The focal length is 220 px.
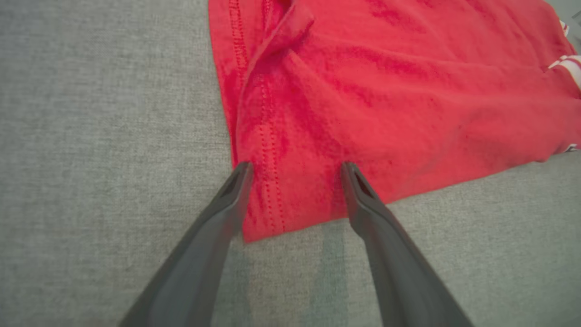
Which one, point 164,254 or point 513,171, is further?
point 513,171

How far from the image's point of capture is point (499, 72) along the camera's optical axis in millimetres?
167

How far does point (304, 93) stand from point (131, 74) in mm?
85

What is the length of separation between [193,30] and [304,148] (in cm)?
8.8

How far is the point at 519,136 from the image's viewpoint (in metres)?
0.145

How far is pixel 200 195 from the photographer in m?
0.096

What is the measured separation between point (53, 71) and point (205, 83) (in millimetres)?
68

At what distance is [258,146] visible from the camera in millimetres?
108

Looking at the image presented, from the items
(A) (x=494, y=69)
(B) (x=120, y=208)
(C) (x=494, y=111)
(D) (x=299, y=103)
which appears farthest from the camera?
(A) (x=494, y=69)

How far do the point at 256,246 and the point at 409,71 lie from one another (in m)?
0.141

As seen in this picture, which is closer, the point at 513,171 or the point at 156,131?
the point at 156,131

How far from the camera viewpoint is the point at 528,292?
0.135 meters

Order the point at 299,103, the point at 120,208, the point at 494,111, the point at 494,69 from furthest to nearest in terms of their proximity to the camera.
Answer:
1. the point at 494,69
2. the point at 494,111
3. the point at 299,103
4. the point at 120,208

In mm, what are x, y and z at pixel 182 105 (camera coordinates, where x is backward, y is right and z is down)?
(-103, -52, -23)

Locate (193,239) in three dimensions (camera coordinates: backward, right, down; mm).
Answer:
(-65, -30, 25)

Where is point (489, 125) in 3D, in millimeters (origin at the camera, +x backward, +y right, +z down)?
(-140, 128, -19)

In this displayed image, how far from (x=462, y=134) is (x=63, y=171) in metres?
0.206

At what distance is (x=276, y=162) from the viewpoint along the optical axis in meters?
0.108

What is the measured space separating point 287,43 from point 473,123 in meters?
0.126

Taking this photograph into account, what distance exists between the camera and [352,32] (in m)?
0.145

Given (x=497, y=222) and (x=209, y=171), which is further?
(x=497, y=222)

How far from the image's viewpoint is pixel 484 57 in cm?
17.2

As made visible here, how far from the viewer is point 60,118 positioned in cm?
8.9
